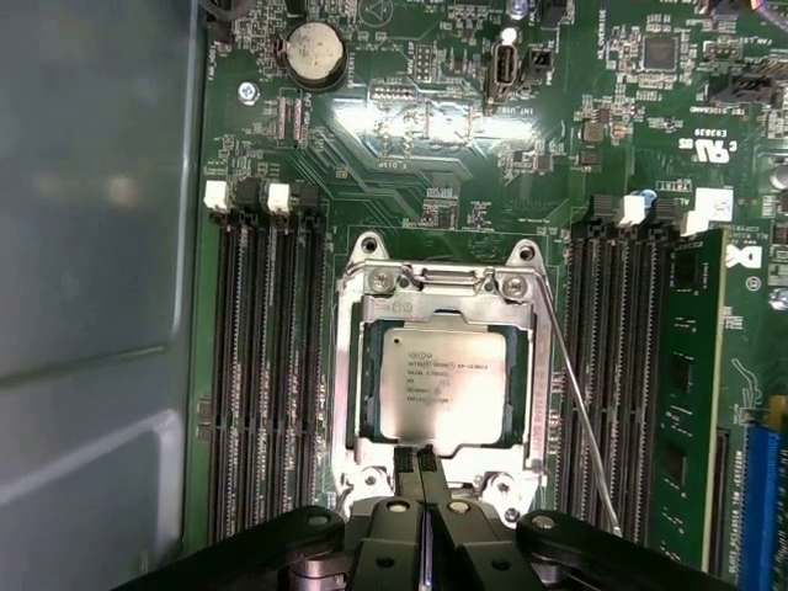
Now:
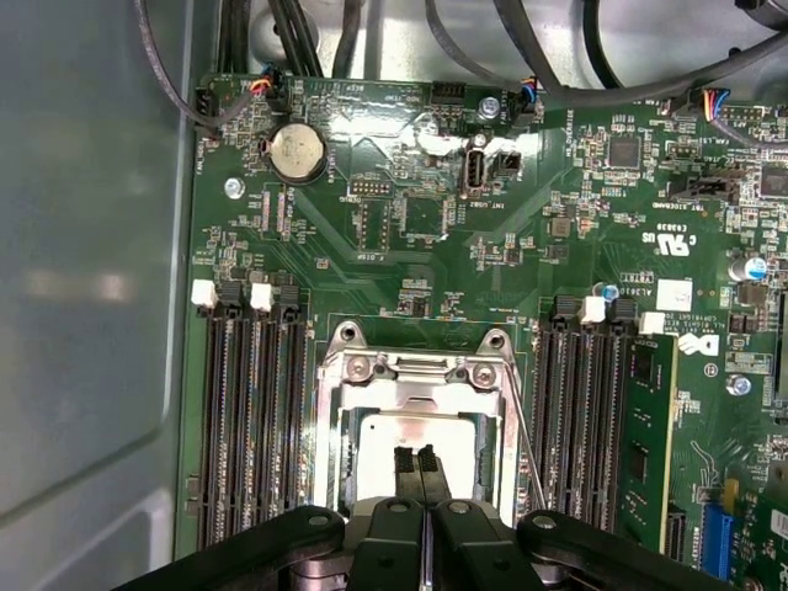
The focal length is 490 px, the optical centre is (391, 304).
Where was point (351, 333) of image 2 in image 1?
[372, 245]
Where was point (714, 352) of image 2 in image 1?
[757, 265]
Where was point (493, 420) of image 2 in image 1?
[524, 333]
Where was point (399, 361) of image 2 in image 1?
[425, 271]
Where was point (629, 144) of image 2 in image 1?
[665, 45]
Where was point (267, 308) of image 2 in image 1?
[285, 211]
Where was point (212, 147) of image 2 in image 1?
[224, 51]
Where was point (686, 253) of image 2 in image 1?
[726, 159]
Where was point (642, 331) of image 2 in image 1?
[683, 234]
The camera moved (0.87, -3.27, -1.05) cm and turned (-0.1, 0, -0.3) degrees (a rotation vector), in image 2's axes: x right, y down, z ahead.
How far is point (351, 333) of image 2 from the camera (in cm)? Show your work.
Match in image 1: (372, 245)
Lens distortion: small
Without the rotation = (372, 245) rotated by (0.1, 0, 0.3) degrees = (372, 244)
Disparity in y = 244 - 333 = -89 px
Pixels from centre = 244 - 304 = -60 px
Depth = (focal length * move down - pixels from centre * move ahead) / disparity = (490 * (-3.27) - (-60) * (-1.05)) / (-89) = (-1602.3 - 63) / (-89) = -1665.3 / (-89) = 18.7 cm
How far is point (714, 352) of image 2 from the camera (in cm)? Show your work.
Match in image 1: (757, 265)
Lens distortion: small
Without the rotation = (757, 265) rotated by (0.1, 0, 0.3) degrees = (757, 266)
Disparity in y = 266 - 352 = -86 px
Pixels from centre = 266 - 304 = -38 px
Depth = (focal length * move down - pixels from centre * move ahead) / disparity = (490 * (-3.27) - (-38) * (-1.05)) / (-86) = (-1602.3 - 39.9) / (-86) = -1642.2 / (-86) = 19.1 cm
